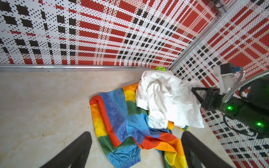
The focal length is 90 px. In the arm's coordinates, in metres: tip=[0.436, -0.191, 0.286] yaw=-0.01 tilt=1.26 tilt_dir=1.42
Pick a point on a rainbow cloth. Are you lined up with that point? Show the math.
Rainbow cloth: pixel (120, 116)
Spot straight below the gripper: (96, 165)
Gap right in the picture: about 0.045 m
Gap up in the picture: about 0.128 m
Picture right, in the arm's axes = (cos(yaw), sin(yaw)) = (cos(-0.01), sin(-0.01)) = (1.000, -0.010)
Picture up, in the arm's axes = (-sin(yaw), cos(yaw)) = (0.010, 1.000)
Move = gap right * picture right + gap up * picture up = 0.045 * (1.000, -0.010) + 0.128 * (0.010, 1.000) = (0.046, 0.128) m
New position = tip + move = (0.436, -0.191) + (0.046, 0.128) = (0.482, -0.063) m
Distance to move = sqrt(0.046^2 + 0.128^2) = 0.136 m
Lined up (within 0.02 m)? 0.136 >= 0.02, so no
